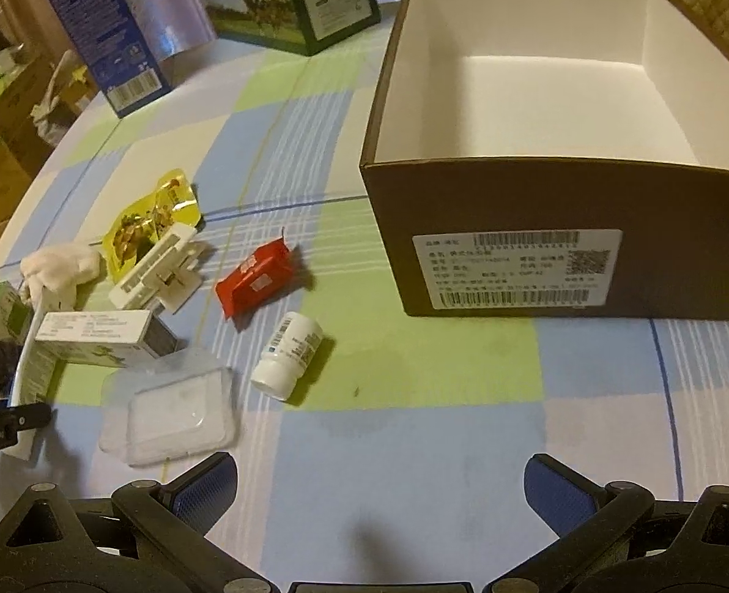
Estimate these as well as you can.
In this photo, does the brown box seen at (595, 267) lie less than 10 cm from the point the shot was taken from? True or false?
false

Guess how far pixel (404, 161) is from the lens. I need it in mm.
181 mm

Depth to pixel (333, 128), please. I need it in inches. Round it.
16 in

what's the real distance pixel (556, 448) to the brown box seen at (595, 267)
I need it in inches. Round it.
4 in

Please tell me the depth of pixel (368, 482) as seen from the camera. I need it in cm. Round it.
23 cm

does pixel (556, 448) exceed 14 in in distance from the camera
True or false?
false

